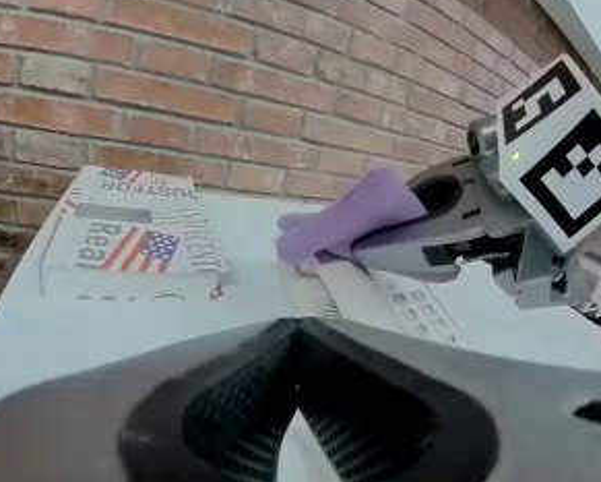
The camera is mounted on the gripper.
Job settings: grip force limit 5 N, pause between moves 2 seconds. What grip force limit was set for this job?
5 N
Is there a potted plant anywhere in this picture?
No, there isn't a potted plant in view.
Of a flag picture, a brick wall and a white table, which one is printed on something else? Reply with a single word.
Flag
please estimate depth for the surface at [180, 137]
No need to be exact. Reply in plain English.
About 0.48 metres from the camera.
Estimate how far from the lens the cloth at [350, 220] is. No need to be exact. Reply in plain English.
I'd estimate 0.23 metres.
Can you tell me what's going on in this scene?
A robotic gripper with black-and-white markers on it is at a piece of purple fabric above a white surface. A printed item with a flag picture lies to the left, and a brick wall runs along the back. Part of another gripper fills the bottom of the view.
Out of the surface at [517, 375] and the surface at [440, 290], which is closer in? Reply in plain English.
Going with the surface at [517, 375].
